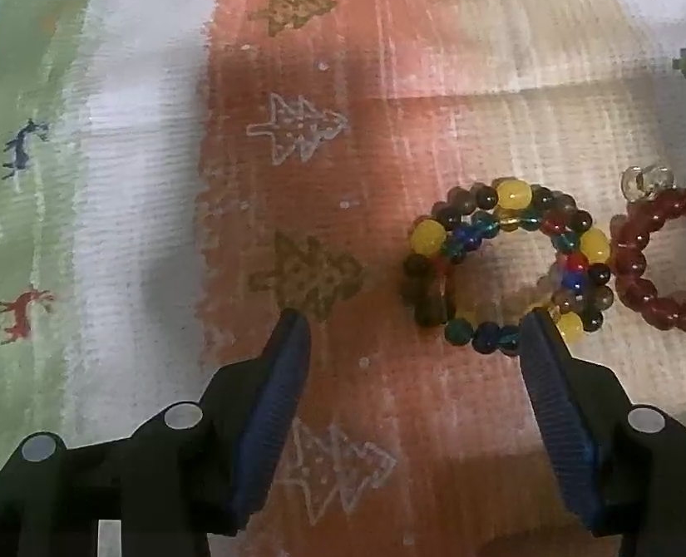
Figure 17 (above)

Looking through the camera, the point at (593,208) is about 19.0 centimeters away.
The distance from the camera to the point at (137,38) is 22.5 centimeters.
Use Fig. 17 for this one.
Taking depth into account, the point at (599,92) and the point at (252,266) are 16.9 centimeters apart.
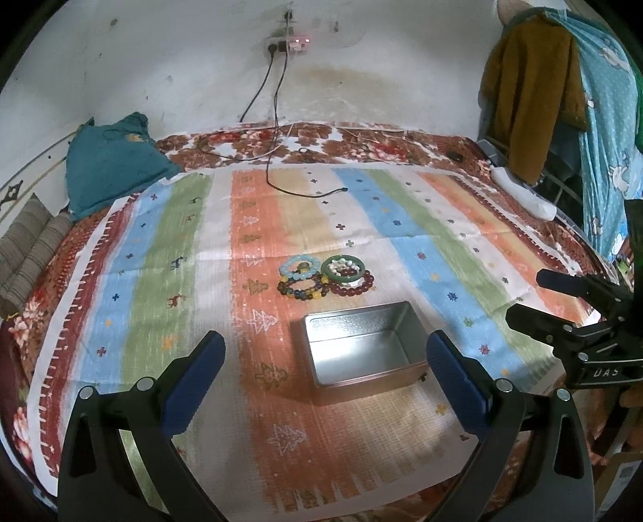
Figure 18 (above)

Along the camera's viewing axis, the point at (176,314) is 32.4 centimeters out.
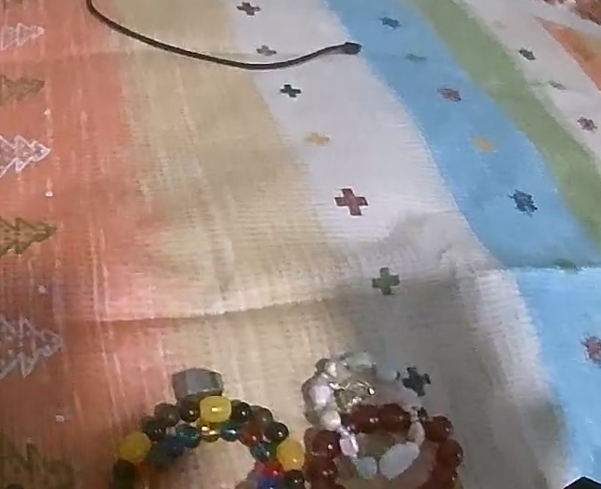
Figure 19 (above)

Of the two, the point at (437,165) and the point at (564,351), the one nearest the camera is the point at (564,351).
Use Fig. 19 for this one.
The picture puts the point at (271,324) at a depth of 27.8 centimeters.
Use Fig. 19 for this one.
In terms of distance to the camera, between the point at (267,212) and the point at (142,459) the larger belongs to the point at (267,212).
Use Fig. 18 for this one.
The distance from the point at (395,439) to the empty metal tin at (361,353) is 12.6 centimeters.
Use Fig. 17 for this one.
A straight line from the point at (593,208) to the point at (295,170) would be 12.3 centimeters long.
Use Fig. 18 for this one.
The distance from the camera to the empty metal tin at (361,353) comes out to 31.4 centimeters.
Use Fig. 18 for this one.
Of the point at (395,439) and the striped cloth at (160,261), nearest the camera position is the point at (395,439).
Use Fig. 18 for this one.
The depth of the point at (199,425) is 21.1 centimeters.
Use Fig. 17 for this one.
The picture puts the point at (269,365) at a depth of 9.2 centimeters.
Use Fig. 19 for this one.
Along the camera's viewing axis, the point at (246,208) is 32.1 centimeters out.
